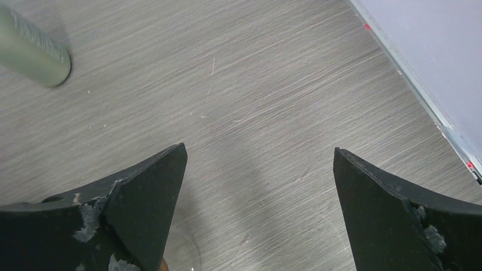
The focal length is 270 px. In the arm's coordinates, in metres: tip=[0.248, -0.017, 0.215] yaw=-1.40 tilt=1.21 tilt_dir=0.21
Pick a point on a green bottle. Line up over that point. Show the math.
Green bottle: at (33, 55)
Going straight down, the gripper lands at: (274, 188)
Gap right in the picture ~ -0.311 m
Gap up in the picture ~ 0.161 m
Picture right, in the arm's axes = (cos(yaw), sin(yaw)) = (cos(-1.40), sin(-1.40)) = (0.170, -0.985)
Picture up, in the arm's axes = (-sin(yaw), cos(yaw)) = (0.985, 0.170)
Move = gap right * picture right + gap up * picture up = -0.311 * (0.170, -0.985) + 0.161 * (0.985, 0.170) = (0.106, 0.334) m
New position = tip + move = (0.248, -0.017) + (0.106, 0.334) = (0.354, 0.317) m
Distance to move = sqrt(0.106**2 + 0.334**2) = 0.350 m
Lined up before moving (within 0.02 m)? 0.350 >= 0.02, so no
